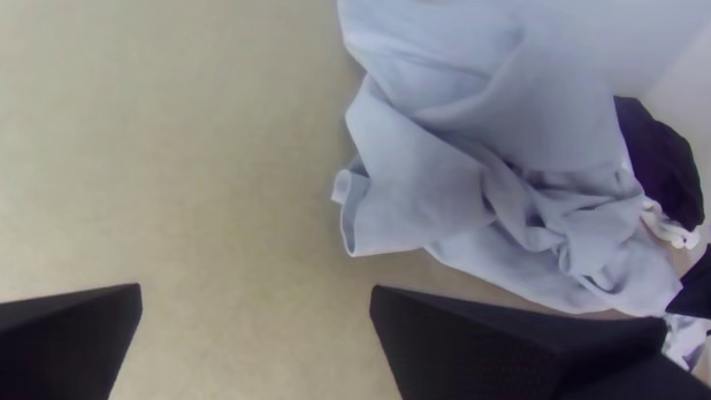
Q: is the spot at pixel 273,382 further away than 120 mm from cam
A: yes
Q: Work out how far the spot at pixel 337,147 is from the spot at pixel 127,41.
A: ~159 mm
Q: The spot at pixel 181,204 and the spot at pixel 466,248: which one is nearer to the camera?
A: the spot at pixel 181,204
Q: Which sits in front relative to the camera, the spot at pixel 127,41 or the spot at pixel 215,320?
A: the spot at pixel 215,320
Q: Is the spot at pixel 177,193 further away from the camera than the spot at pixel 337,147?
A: no
